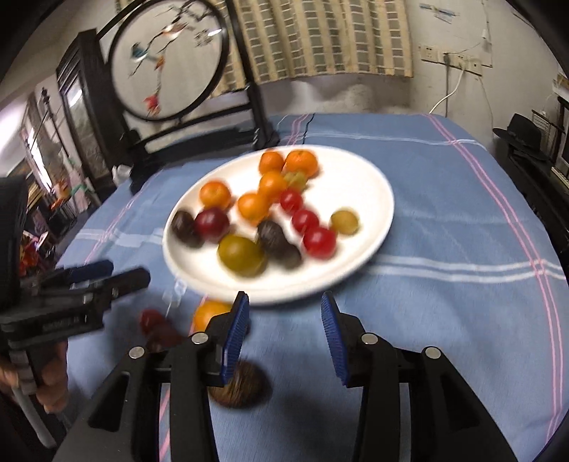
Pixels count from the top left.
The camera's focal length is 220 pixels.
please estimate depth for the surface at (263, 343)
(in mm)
Roughly 156 mm.

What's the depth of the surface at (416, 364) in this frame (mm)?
The surface at (416, 364) sits about 66 mm away.

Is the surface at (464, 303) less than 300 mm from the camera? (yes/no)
yes

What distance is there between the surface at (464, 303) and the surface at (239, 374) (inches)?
Around 7.3 in, point to point.

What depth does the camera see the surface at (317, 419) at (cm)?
Somewhere near 10.8 cm.

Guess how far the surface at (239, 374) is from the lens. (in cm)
Roughly 12.4 cm.

